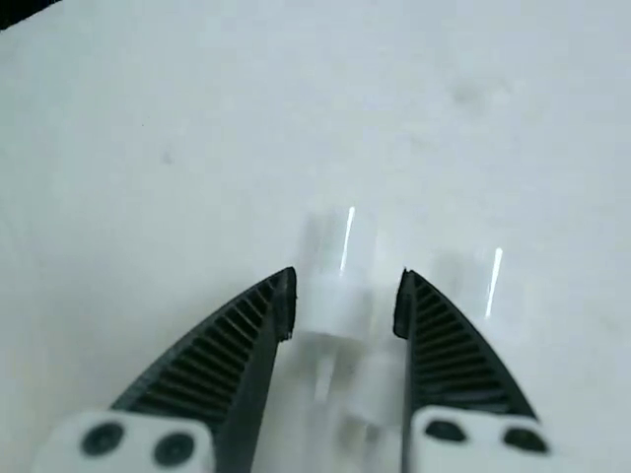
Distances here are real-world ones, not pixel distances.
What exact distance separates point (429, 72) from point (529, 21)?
0.050 m

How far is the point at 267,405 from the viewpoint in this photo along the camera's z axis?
5.56 inches

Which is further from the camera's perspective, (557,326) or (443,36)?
(443,36)

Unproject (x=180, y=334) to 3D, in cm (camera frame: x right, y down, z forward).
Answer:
(-4.9, 3.3, 15.2)

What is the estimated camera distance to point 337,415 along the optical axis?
5.44 inches

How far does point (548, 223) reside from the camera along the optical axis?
0.510 ft

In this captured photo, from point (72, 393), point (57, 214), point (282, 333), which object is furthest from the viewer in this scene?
point (57, 214)

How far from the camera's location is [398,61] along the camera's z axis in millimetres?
187

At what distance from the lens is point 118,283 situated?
0.161m

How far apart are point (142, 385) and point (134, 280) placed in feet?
0.266

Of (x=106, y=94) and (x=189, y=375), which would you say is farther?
(x=106, y=94)

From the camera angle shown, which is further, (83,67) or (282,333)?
(83,67)

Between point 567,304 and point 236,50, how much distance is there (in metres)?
0.166

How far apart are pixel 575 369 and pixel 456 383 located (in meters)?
0.069

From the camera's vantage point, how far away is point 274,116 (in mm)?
182

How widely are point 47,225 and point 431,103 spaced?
15.8cm

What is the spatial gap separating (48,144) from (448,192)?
0.165 m

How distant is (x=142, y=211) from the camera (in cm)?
17.1

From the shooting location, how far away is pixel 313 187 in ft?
0.555

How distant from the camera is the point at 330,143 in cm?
17.5

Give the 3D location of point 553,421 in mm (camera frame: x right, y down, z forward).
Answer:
(68, 55, 132)

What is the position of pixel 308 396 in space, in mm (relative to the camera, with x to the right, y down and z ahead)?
(-5, 51, 141)

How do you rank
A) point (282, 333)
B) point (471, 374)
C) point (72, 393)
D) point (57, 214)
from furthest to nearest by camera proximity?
point (57, 214) → point (72, 393) → point (282, 333) → point (471, 374)
